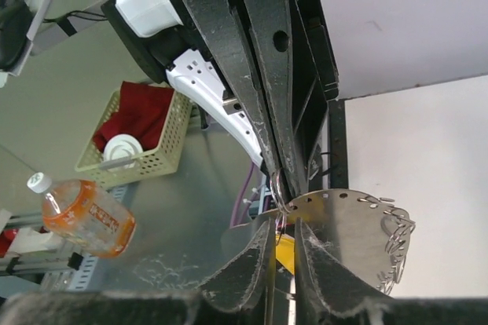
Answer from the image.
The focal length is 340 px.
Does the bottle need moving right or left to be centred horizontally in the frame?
right

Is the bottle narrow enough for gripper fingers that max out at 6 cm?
Nope.

